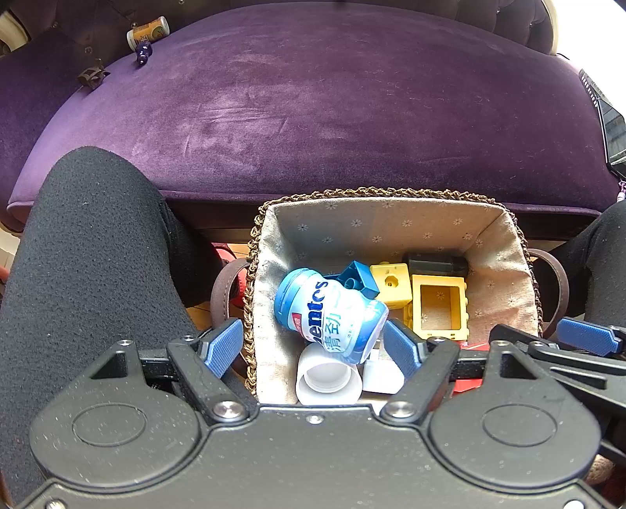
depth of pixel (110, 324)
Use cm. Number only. 10.3
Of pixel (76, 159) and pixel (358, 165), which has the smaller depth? pixel (76, 159)
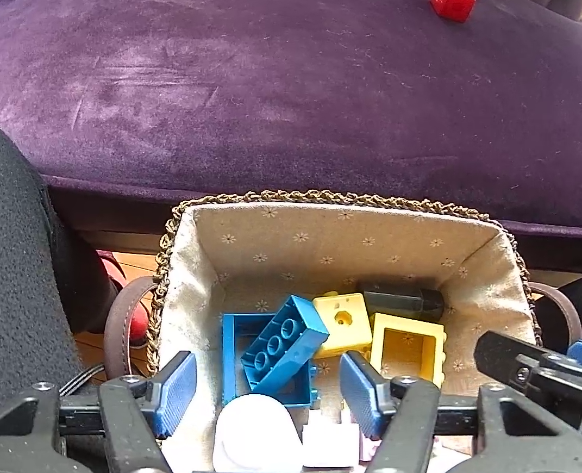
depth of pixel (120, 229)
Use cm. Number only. 26.9
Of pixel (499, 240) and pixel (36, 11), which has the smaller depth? pixel (499, 240)
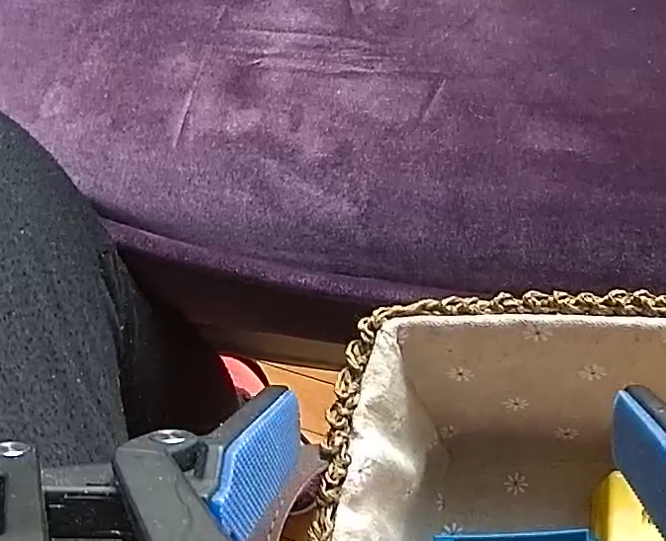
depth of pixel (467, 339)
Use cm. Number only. 23.4
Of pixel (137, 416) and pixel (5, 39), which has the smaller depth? pixel (137, 416)
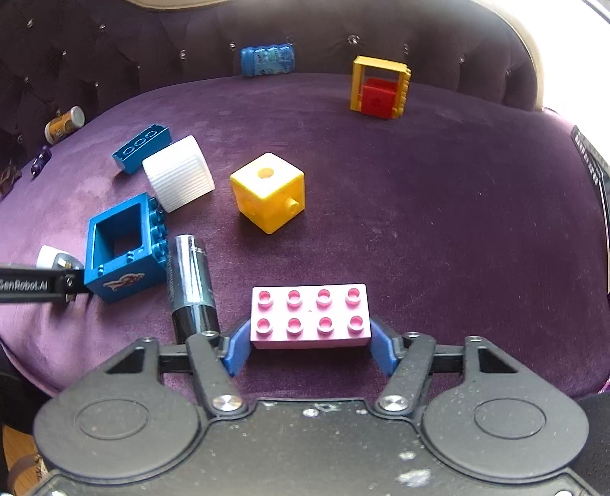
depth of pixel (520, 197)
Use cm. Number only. 22.4
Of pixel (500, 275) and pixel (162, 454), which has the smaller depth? pixel (162, 454)
